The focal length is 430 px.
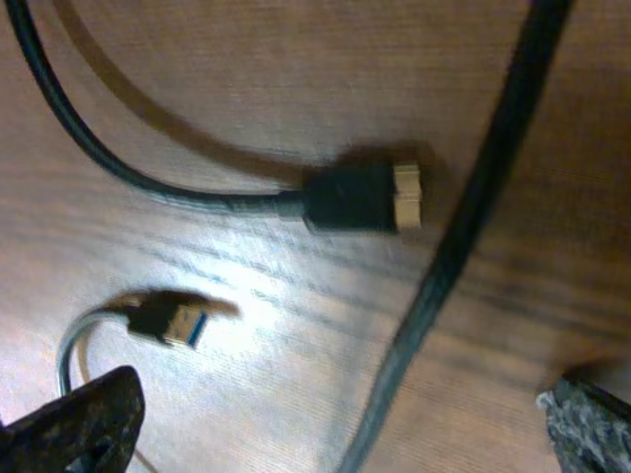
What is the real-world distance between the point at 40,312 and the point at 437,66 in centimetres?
22.7

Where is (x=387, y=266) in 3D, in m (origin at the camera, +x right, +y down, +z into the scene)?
(0.018, 0.007, 0.104)

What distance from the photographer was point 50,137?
6.44 inches

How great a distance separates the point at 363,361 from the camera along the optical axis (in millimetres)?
120

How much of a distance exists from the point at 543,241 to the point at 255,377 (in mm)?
106

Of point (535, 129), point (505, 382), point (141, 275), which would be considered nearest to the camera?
point (535, 129)

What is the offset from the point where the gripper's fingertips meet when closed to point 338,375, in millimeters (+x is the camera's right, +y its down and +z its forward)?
(-1, 7, 33)

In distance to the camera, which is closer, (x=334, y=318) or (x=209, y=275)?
(x=334, y=318)

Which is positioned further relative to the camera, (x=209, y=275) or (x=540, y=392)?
(x=209, y=275)

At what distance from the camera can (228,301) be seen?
0.467 ft

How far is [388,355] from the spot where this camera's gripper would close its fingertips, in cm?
2.3

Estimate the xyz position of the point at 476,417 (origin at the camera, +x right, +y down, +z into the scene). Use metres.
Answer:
(0.041, 0.046, 0.106)

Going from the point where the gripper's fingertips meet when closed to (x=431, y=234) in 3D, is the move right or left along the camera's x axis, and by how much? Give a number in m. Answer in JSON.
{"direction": "right", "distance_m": 0.019}

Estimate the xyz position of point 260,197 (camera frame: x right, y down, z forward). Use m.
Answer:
(-0.014, -0.010, 0.117)

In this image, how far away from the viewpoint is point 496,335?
0.095 meters

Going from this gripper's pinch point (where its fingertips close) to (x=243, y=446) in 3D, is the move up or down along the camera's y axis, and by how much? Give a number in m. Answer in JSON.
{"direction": "down", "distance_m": 0.047}

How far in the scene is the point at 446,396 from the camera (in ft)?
0.356

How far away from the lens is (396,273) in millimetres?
104

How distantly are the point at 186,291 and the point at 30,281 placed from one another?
113 mm

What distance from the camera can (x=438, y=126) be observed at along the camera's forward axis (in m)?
0.086

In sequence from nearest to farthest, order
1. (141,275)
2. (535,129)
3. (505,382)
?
(535,129)
(505,382)
(141,275)

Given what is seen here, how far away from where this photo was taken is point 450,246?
94 mm

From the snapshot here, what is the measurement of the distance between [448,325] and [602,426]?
1.46 inches

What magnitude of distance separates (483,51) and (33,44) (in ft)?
0.441

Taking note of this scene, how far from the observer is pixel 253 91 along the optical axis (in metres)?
0.108

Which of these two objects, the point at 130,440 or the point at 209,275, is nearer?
the point at 130,440

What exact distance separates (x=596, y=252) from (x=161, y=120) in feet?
0.387
